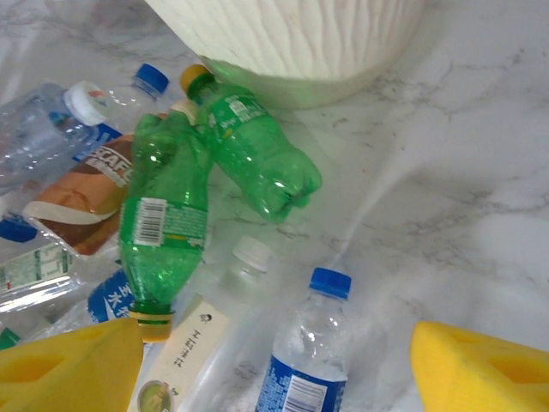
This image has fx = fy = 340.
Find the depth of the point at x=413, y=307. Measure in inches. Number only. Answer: 10.4
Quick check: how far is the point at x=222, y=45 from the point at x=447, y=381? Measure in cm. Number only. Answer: 22.0
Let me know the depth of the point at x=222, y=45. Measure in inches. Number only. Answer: 8.7
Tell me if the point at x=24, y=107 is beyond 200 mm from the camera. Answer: Yes.
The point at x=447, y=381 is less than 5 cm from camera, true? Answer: No.
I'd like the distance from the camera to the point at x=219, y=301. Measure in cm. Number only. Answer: 30.3
